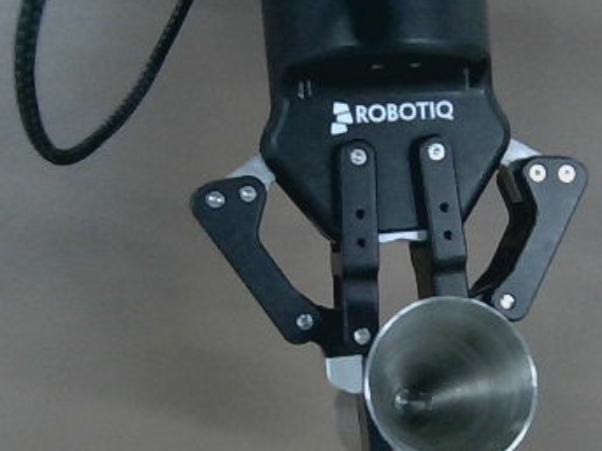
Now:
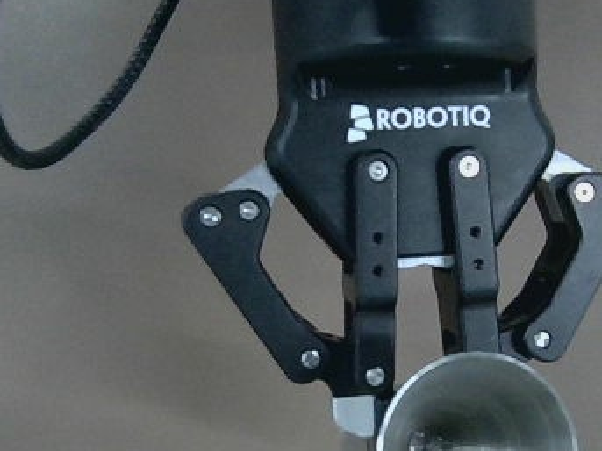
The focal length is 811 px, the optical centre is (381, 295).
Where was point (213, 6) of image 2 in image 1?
[212, 46]
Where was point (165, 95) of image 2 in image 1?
[171, 127]
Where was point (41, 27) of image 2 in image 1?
[53, 70]
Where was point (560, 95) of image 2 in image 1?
[538, 114]
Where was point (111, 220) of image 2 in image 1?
[124, 239]
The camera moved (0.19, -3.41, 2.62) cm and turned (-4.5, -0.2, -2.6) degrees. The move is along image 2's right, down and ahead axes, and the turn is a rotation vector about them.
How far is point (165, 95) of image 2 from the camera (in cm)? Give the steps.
In image 1: (171, 127)
Lens distortion: small
Without the rotation = (171, 127) rotated by (4.5, 0.2, 2.6) degrees = (179, 50)
Shift in y = 50 - 95 = -45 px
Pixels from centre = 50 - 295 = -245 px
Depth = (focal length * move down - pixels from centre * move ahead) / shift = (811 * (-3.41) - (-245) * 2.62) / (-45) = (-2765.51 - (-641.9)) / (-45) = -2123.61 / (-45) = 47.2 cm
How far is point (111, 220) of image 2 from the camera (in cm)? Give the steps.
In image 1: (124, 239)
Lens distortion: small
Without the rotation = (124, 239) rotated by (4.5, 0.2, 2.6) degrees = (129, 163)
Shift in y = 163 - 220 = -57 px
Pixels from centre = 163 - 295 = -132 px
Depth = (focal length * move down - pixels from centre * move ahead) / shift = (811 * (-3.41) - (-132) * 2.62) / (-57) = (-2765.51 - (-345.84)) / (-57) = -2419.67 / (-57) = 42.5 cm
